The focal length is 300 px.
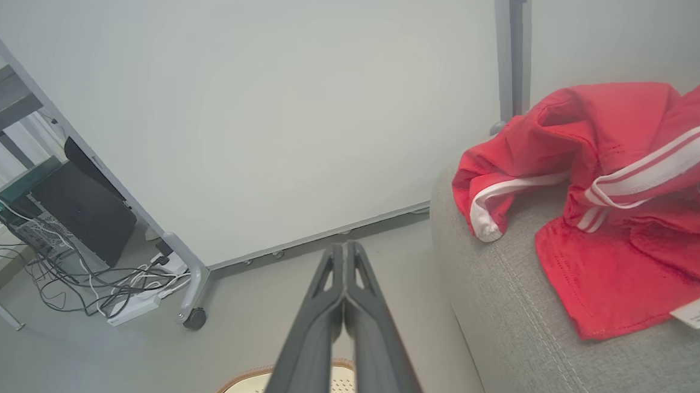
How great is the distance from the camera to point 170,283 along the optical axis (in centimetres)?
104.9

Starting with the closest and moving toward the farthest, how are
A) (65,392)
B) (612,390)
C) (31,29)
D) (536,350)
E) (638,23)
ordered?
1. (612,390)
2. (536,350)
3. (31,29)
4. (638,23)
5. (65,392)

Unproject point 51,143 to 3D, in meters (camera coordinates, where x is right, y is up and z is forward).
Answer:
(-2.408, 0.436, 2.274)

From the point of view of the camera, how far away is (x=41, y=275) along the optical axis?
1.52 meters

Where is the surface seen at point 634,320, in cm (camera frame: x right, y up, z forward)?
(19.1, -8.3, 18.9)

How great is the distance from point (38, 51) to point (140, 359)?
81.4 centimetres

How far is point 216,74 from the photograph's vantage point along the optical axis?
25.37 inches

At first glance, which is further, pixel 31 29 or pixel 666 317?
pixel 31 29

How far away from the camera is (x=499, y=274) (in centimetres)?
29.0

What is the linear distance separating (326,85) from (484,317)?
22.06 inches

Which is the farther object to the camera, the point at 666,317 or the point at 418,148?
the point at 418,148

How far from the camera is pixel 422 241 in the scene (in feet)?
2.73

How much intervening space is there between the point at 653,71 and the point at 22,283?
289.4 centimetres

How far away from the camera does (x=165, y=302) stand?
3.236 feet

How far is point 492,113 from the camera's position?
731mm

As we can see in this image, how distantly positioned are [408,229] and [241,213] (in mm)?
495

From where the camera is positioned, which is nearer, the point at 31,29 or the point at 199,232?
the point at 31,29

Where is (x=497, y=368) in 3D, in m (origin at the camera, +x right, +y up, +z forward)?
(0.147, -0.171, 0.279)

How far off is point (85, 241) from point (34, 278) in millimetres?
761

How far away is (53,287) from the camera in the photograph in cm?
137.1

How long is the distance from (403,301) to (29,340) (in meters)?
1.54

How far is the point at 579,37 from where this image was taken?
2.148 feet

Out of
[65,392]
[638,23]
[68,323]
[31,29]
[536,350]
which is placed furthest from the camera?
[68,323]
